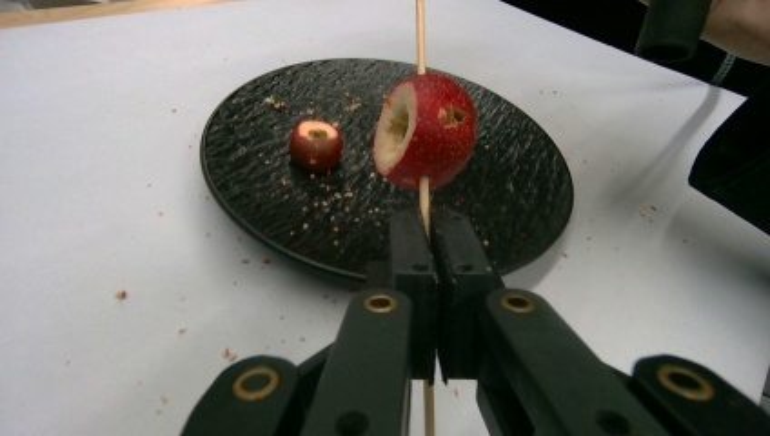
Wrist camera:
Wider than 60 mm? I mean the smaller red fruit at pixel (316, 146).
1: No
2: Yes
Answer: 1
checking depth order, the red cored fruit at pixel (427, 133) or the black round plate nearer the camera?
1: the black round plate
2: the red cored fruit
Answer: 2
